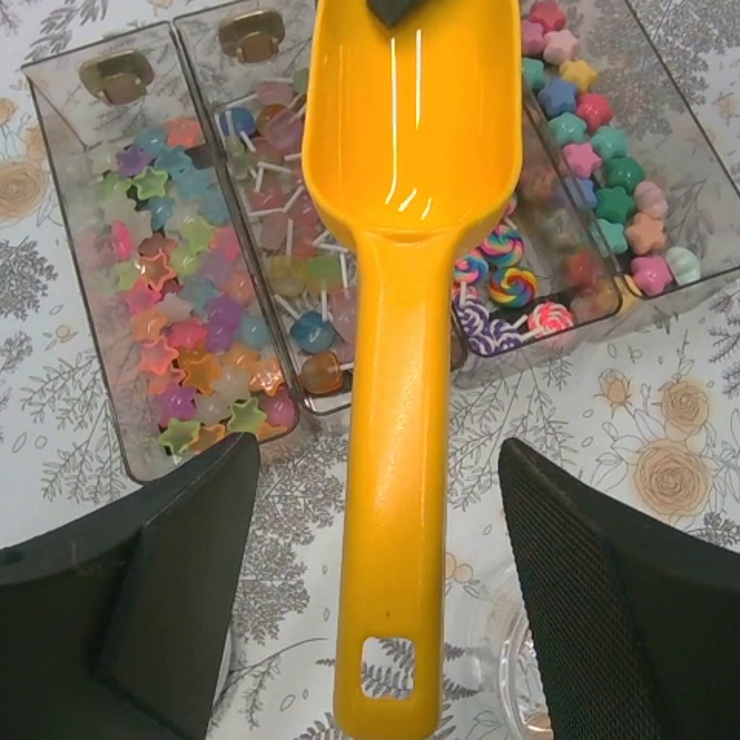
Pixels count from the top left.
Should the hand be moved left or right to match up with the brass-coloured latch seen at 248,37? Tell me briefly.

Left!

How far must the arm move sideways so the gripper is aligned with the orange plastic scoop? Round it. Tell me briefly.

Should be 1 cm to the right.

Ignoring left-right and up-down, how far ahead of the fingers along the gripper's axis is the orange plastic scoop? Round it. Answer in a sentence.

It's 10 cm.

